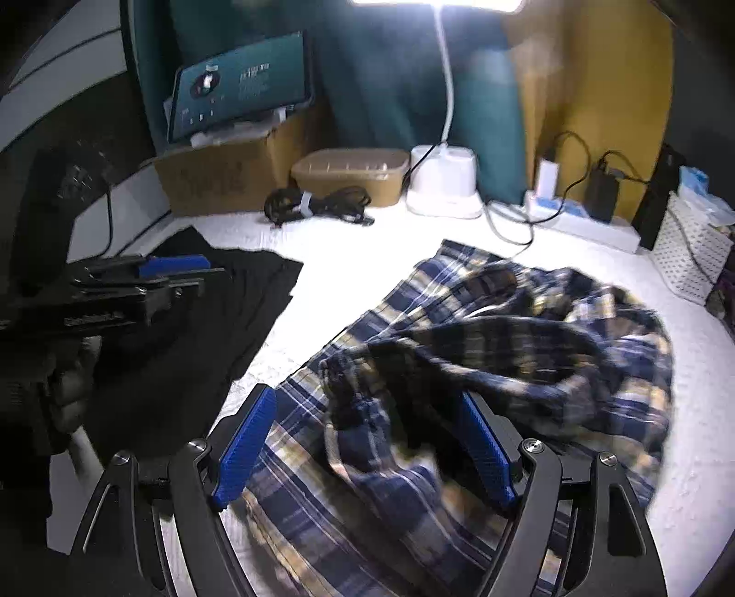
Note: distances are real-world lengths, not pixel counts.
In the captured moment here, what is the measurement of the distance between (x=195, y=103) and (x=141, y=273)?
1.136ft

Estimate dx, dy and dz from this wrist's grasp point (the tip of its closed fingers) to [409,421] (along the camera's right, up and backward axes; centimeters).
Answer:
(2.1, -1.7, -0.3)

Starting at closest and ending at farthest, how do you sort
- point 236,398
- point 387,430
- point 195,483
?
point 195,483 < point 387,430 < point 236,398

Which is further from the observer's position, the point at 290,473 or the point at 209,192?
the point at 209,192

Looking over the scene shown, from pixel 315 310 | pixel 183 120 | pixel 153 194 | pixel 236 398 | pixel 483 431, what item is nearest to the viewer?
pixel 483 431

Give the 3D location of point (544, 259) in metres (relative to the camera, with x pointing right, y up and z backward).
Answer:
(0.201, 0.061, -0.270)

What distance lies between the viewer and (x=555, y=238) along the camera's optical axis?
0.974 ft

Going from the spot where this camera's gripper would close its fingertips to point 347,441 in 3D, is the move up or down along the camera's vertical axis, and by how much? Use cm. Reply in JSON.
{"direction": "down", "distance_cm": 2.4}

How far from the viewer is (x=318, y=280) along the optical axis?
276 mm

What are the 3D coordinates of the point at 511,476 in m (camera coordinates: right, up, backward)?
(0.040, -0.045, -0.061)

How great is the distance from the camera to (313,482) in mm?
133

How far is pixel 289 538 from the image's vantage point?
10.7 centimetres

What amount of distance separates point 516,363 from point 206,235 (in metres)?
0.430

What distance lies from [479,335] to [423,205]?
0.899 ft

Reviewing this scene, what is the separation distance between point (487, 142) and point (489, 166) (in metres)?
0.039

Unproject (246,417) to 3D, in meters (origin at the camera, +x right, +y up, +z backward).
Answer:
(-0.041, -0.036, -0.087)

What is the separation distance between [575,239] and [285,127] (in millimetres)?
424

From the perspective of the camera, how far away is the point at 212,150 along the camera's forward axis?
0.316m

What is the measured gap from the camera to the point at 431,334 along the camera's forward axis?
0.405 feet

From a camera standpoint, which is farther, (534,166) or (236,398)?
(534,166)

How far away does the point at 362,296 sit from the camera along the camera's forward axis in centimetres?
25.4

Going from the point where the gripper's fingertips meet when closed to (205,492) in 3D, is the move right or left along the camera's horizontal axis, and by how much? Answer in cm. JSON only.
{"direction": "left", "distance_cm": 4.2}

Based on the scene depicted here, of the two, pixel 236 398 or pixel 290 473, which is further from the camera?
pixel 236 398

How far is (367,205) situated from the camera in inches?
14.46

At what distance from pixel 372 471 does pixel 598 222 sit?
40.2cm

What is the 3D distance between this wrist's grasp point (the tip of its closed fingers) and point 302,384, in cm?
6.9

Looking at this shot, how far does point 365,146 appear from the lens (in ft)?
1.342
